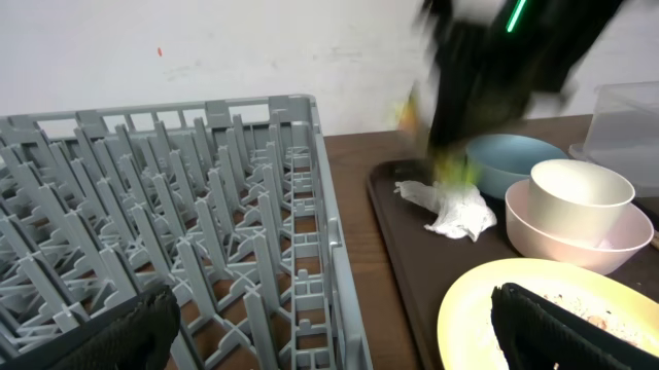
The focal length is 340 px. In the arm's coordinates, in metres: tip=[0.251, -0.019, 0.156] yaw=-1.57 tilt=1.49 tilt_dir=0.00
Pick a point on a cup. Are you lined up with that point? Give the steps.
Cup: pixel (579, 190)
Where the gripper would land if lowered vertically: below the image
Error right in the image ≈ 0.237 m
Error up in the image ≈ 0.209 m
Image right, in the arm's axes = (cos(yaw), sin(yaw)) = (cos(-1.57), sin(-1.57)) = (0.001, -1.000)
Image up, in the arm's axes = (-sin(yaw), cos(yaw)) = (1.000, 0.001)
Move = error right × image right + error up × image up = 0.237 × (0.001, -1.000) + 0.209 × (1.000, 0.001) = (0.209, -0.237) m
New position = tip + move = (0.251, -0.019) + (0.209, -0.237) = (0.460, -0.256) m
Distance to move = √(0.209² + (-0.237)²) = 0.316 m
Lined up (within 0.02 m)? 0.316 ≥ 0.02, so no
